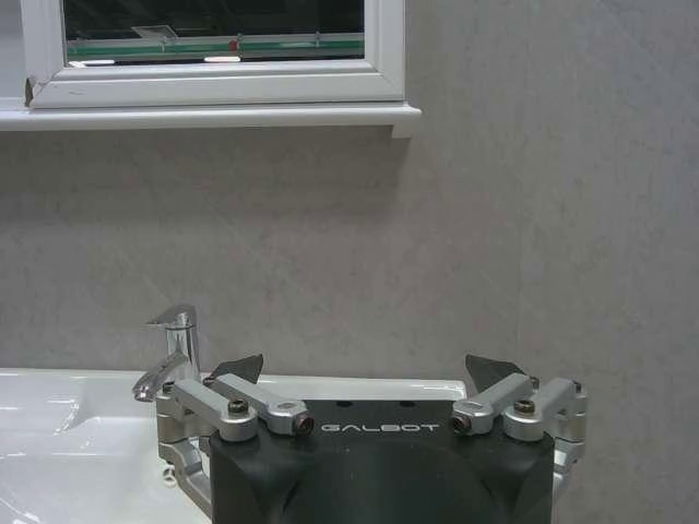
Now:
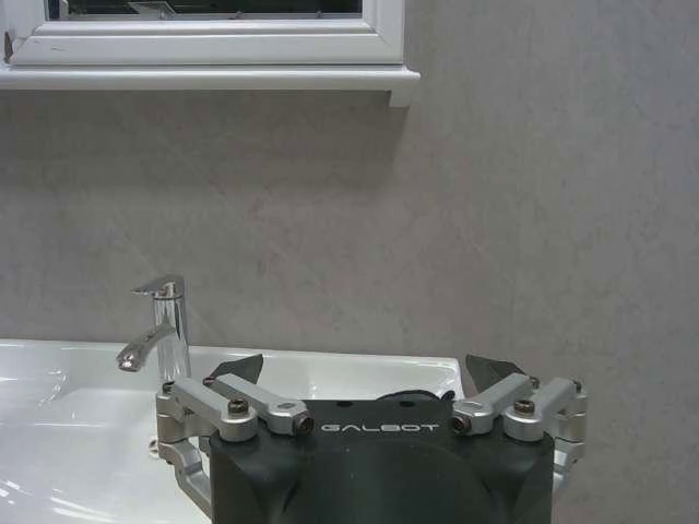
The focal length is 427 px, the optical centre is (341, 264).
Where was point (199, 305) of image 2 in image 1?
[209, 332]
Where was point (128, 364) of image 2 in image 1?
[143, 394]
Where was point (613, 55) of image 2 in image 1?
[605, 84]
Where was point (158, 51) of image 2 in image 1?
[170, 94]
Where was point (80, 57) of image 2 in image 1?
[96, 100]
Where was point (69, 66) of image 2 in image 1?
[85, 109]
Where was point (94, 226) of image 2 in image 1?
[107, 257]
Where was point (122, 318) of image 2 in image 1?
[135, 346]
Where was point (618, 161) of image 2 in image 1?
[615, 185]
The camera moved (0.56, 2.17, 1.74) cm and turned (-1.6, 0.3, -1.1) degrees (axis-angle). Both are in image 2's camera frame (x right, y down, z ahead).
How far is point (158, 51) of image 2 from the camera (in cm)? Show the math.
In image 1: (170, 94)
Lens distortion: small
Corrected for the turn = (170, 94) rotated by (1.6, -0.3, 1.1) degrees = (169, 76)
Disparity in y = 76 - 51 = 25 px
Pixels from centre = 76 - 264 = -188 px
Depth = (focal length * move down - pixels from centre * move ahead) / disparity = (427 * 2.17 - (-188) * 1.74) / 25 = (926.59 - (-327.12)) / 25 = 1253.71 / 25 = 50.1 cm
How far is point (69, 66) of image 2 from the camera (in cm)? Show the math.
In image 1: (85, 109)
Lens distortion: small
Corrected for the turn = (85, 109) rotated by (1.6, -0.3, 1.1) degrees = (82, 90)
Disparity in y = 90 - 66 = 24 px
Pixels from centre = 90 - 264 = -174 px
Depth = (focal length * move down - pixels from centre * move ahead) / disparity = (427 * 2.17 - (-174) * 1.74) / 24 = (926.59 - (-302.76)) / 24 = 1229.35 / 24 = 51.2 cm
